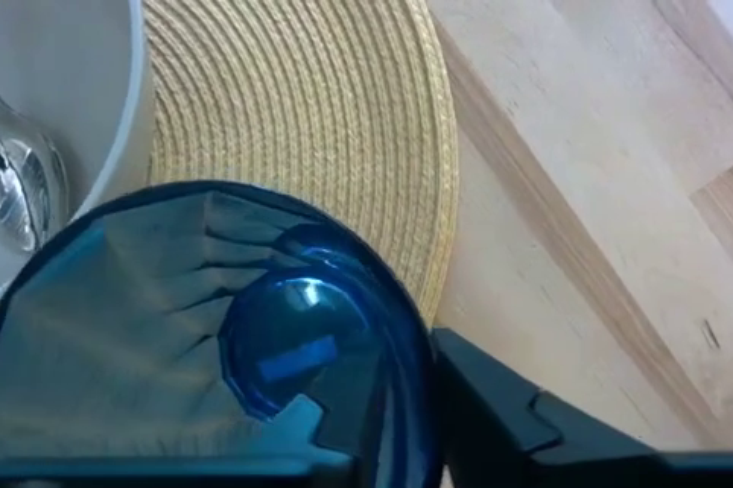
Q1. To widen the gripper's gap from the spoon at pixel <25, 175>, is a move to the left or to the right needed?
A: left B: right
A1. B

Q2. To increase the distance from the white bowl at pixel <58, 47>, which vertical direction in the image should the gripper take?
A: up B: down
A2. B

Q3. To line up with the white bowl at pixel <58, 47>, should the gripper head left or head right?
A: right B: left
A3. B

